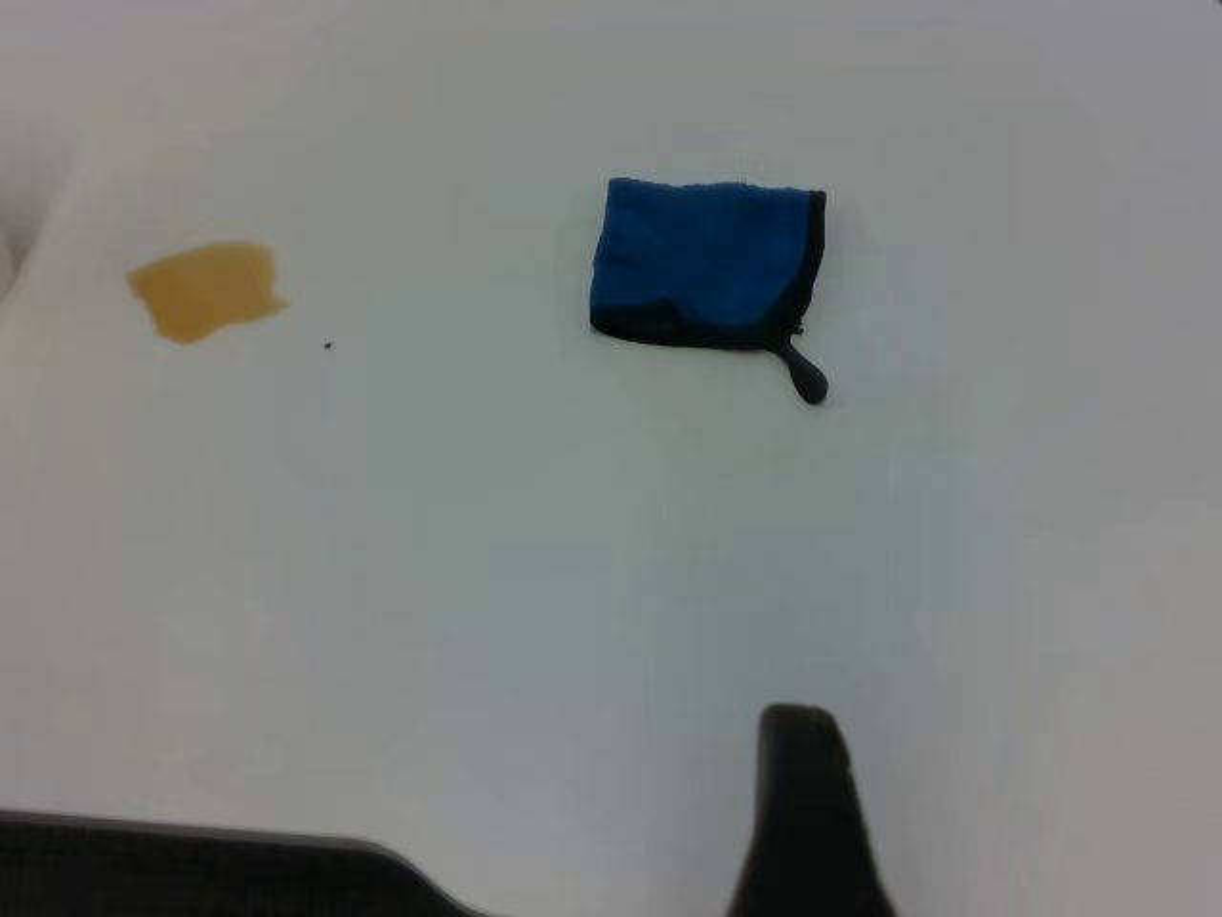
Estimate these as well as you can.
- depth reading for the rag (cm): 61
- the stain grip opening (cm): 7
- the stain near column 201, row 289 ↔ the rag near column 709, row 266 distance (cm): 27
